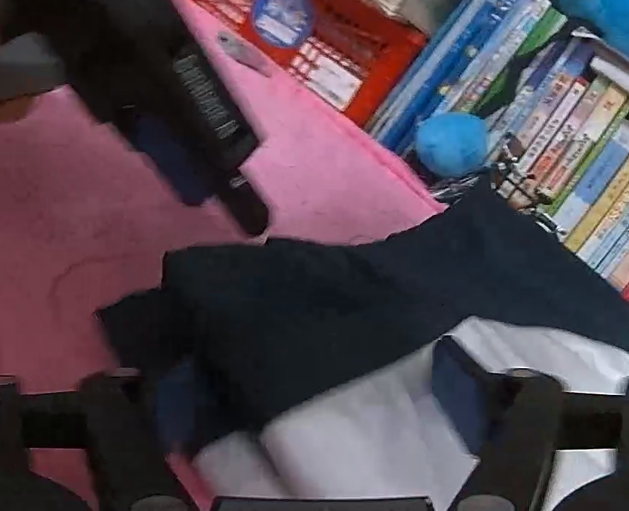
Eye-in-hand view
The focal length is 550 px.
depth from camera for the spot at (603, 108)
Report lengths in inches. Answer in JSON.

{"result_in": 20.6}

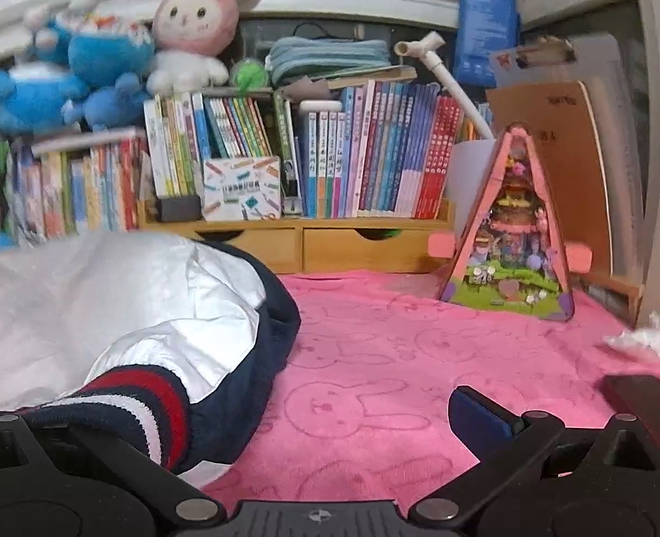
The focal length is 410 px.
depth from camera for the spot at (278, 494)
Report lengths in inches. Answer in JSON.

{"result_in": 7.8}

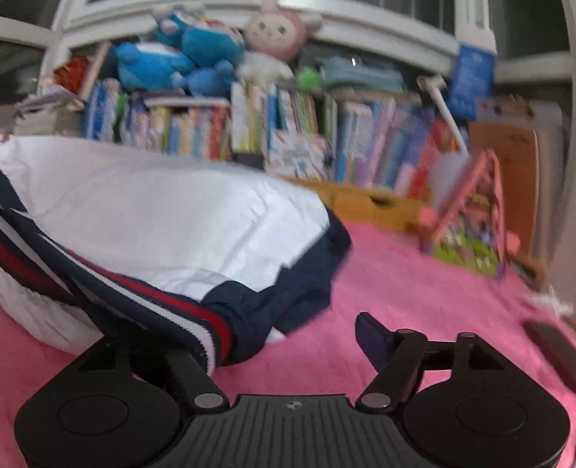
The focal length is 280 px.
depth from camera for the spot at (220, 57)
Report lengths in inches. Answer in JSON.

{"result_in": 21.5}

